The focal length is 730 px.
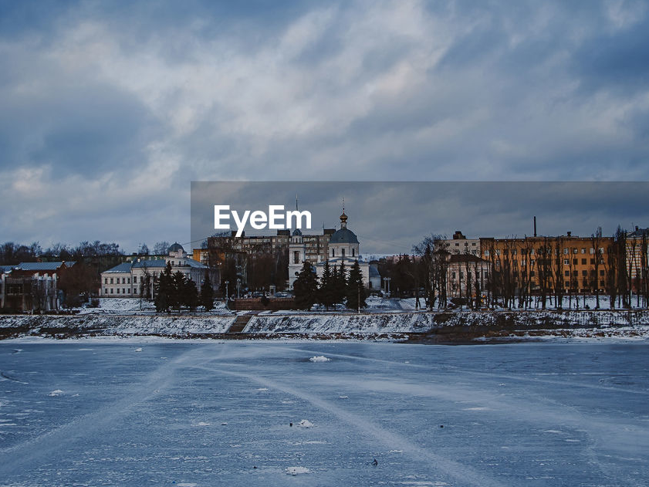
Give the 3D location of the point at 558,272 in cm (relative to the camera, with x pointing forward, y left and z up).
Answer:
(6047, -1942, -244)

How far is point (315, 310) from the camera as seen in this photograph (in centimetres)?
5951

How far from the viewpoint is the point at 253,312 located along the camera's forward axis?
55.1 m

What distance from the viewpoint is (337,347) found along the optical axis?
36987mm

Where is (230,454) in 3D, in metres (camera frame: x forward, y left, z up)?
(12.39, 1.57, -3.53)

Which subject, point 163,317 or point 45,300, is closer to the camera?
point 163,317

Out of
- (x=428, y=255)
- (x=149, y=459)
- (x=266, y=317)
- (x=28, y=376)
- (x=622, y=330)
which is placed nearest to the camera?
(x=149, y=459)

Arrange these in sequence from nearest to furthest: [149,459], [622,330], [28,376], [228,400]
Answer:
1. [149,459]
2. [228,400]
3. [28,376]
4. [622,330]

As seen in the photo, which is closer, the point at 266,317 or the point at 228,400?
the point at 228,400

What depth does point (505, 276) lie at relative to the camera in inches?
2597

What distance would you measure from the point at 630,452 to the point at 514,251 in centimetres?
6490

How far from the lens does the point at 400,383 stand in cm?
2142

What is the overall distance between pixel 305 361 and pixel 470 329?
17470 millimetres

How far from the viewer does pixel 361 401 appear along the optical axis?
1796 centimetres

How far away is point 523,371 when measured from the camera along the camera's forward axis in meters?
24.0

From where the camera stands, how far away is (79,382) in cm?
2299

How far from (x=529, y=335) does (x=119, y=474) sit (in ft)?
108

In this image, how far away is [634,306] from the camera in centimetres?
6107

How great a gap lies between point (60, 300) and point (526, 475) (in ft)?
250

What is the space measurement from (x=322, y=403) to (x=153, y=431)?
459 centimetres

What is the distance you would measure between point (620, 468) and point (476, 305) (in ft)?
173

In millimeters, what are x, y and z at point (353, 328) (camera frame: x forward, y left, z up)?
(47481, -1857, -5484)

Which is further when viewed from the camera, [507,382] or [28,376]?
[28,376]
